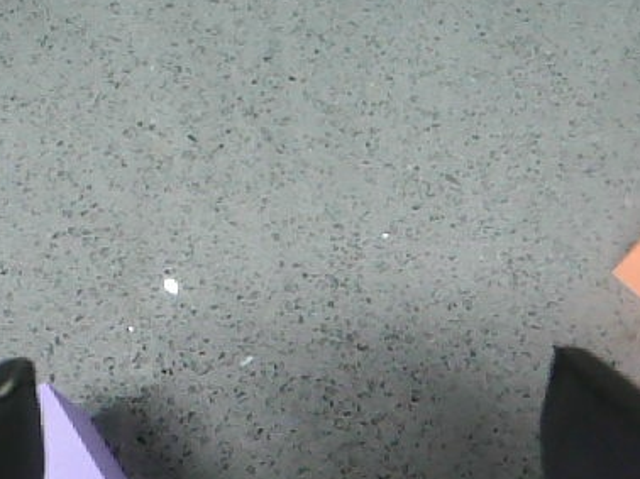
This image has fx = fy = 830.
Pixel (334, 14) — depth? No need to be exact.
14 inches.
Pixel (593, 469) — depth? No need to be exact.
4 inches.
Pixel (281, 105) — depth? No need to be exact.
13 inches.
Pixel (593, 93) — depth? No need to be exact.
14 inches.
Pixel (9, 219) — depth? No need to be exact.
13 inches.
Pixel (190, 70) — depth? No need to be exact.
14 inches.
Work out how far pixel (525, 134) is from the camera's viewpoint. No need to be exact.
13 inches.
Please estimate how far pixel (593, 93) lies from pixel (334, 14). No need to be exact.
5 inches.
